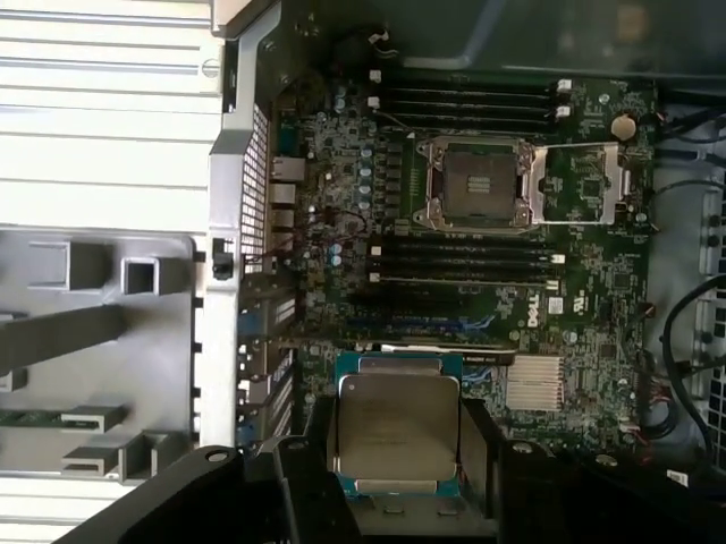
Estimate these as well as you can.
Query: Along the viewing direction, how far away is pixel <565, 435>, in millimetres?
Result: Around 371 millimetres.
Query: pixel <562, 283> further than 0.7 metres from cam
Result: no
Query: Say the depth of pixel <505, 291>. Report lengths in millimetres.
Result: 366 millimetres.
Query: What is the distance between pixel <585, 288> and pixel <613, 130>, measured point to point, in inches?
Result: My estimate is 5 inches.
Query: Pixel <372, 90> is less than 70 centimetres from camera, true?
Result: yes
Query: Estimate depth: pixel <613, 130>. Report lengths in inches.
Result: Around 14 inches.
